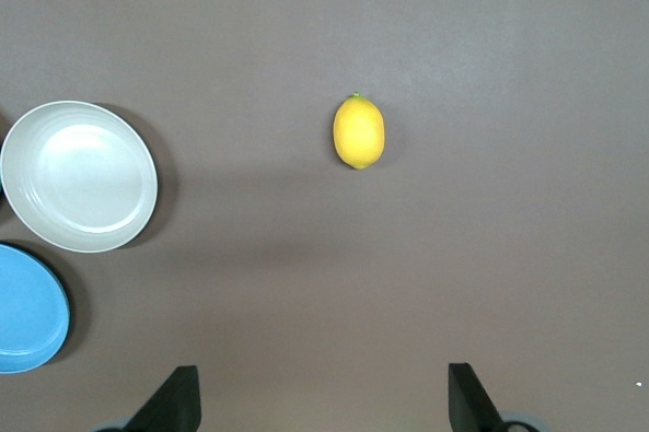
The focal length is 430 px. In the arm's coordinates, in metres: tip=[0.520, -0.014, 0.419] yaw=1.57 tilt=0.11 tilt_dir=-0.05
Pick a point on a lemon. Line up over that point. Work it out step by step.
Lemon: pixel (358, 124)
Spot straight below the gripper: (343, 190)
Offset right in the picture ~ 0.020 m
Offset up in the picture ~ 0.088 m
Picture right, in the arm's axes = (cos(yaw), sin(yaw)) = (cos(1.57), sin(1.57)) = (0.001, 1.000)
Picture up, in the arm's axes = (-sin(yaw), cos(yaw)) = (-1.000, 0.001)
Move = offset right * picture right + offset up * picture up = 0.020 * (0.001, 1.000) + 0.088 * (-1.000, 0.001) = (-0.088, 0.020) m
Goal = tip + move = (0.520, -0.014) + (-0.088, 0.020) = (0.432, 0.006) m
Distance to move = sqrt((-0.088)**2 + 0.020**2) = 0.090 m
Lined up before the move (within 0.02 m)? 0.090 >= 0.02, so no
